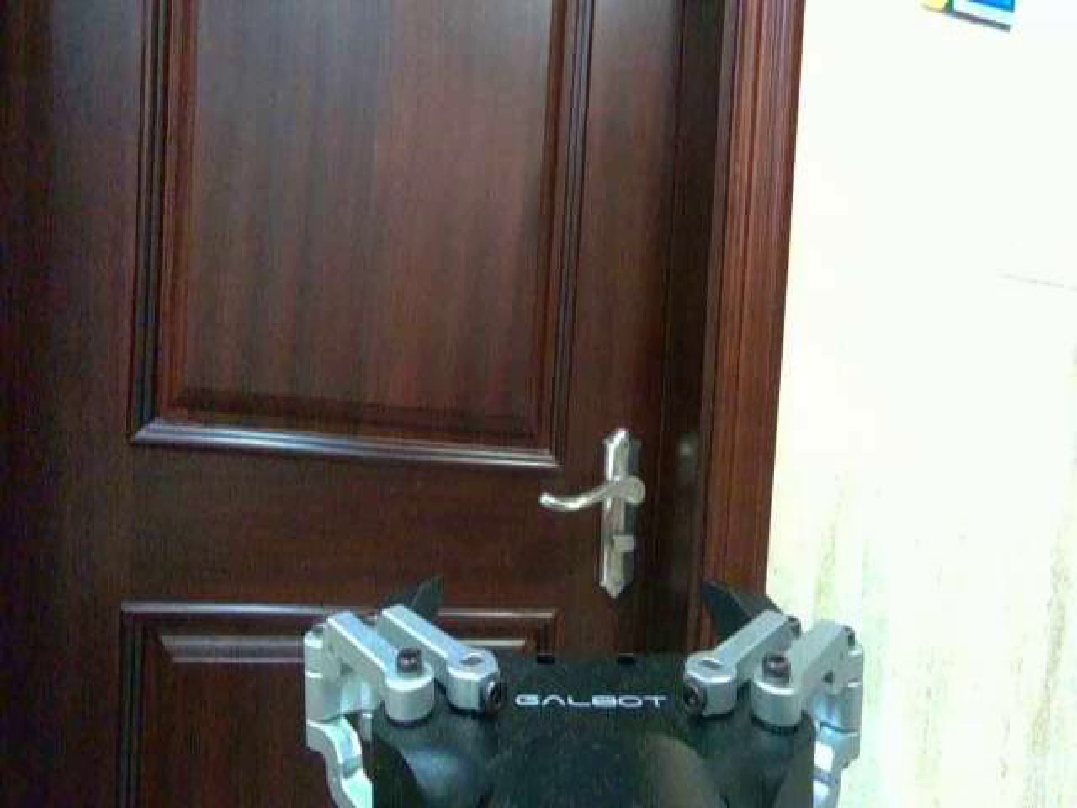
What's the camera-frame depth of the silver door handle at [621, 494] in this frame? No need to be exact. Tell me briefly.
Looks like 599 millimeters.
